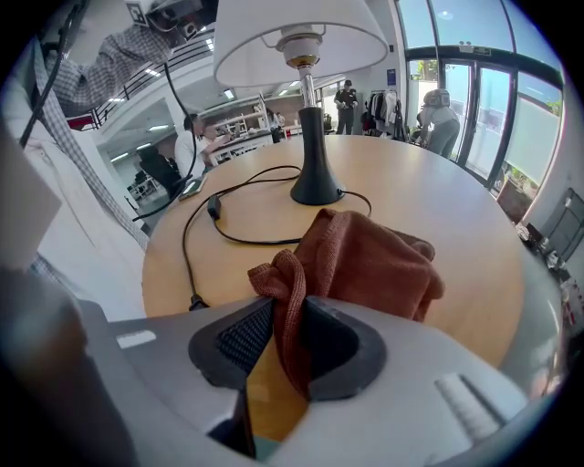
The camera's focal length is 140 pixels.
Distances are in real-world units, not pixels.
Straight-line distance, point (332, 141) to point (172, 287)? Approximately 0.704 meters.
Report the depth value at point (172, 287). Approximately 0.134 meters.
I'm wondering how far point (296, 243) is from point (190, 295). Approximately 0.134 meters.
